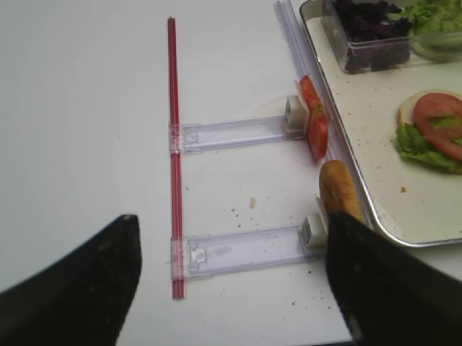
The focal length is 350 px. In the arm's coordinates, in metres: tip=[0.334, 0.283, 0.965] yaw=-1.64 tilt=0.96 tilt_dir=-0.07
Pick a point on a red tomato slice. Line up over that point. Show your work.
Red tomato slice: at (318, 122)
Where the gripper would land: (233, 327)
Offset right in the picture: about 0.087 m
Offset up in the picture: about 0.174 m
Picture right, in the arm's axes = (cos(yaw), sin(yaw)) = (cos(-1.64), sin(-1.64)) = (-0.069, -0.998)
Picture up, in the arm's axes = (-sin(yaw), cos(yaw)) = (0.998, -0.069)
Move = offset right * picture right + offset up * picture up = 0.087 * (-0.069, -0.998) + 0.174 * (0.998, -0.069) = (0.168, -0.099) m
Target = tip + move = (0.334, 0.283) + (0.168, -0.099) = (0.502, 0.184) m
Distance to move = sqrt(0.168^2 + (-0.099)^2) = 0.195 m
Lined up before the move (within 0.02 m)? 0.195 >= 0.02, so no
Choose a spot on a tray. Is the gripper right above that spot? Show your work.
Tray: at (413, 200)
Where the gripper would land: (233, 327)
Offset right in the picture: about 0.180 m
Offset up in the picture: about 0.112 m
Picture right, in the arm's axes = (cos(yaw), sin(yaw)) = (cos(-1.64), sin(-1.64)) = (-0.069, -0.998)
Picture up, in the arm's axes = (-sin(yaw), cos(yaw)) = (0.998, -0.069)
Move = offset right * picture right + offset up * picture up = 0.180 * (-0.069, -0.998) + 0.112 * (0.998, -0.069) = (0.099, -0.187) m
Target = tip + move = (0.334, 0.283) + (0.099, -0.187) = (0.433, 0.096) m
Distance to move = sqrt(0.099^2 + (-0.187)^2) = 0.212 m
Lined up (within 0.02 m)? 0.212 >= 0.02, so no
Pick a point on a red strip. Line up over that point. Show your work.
Red strip: at (177, 200)
Where the gripper would land: (233, 327)
Offset right in the picture: about -0.055 m
Offset up in the picture: about 0.120 m
Picture right, in the arm's axes = (cos(yaw), sin(yaw)) = (cos(-1.64), sin(-1.64)) = (-0.069, -0.998)
Picture up, in the arm's axes = (-sin(yaw), cos(yaw)) = (0.998, -0.069)
Move = offset right * picture right + offset up * picture up = -0.055 * (-0.069, -0.998) + 0.120 * (0.998, -0.069) = (0.124, 0.047) m
Target = tip + move = (0.334, 0.283) + (0.124, 0.047) = (0.458, 0.330) m
Distance to move = sqrt(0.124^2 + 0.047^2) = 0.133 m
Lined up before the move (within 0.02 m)? 0.133 >= 0.02, so no
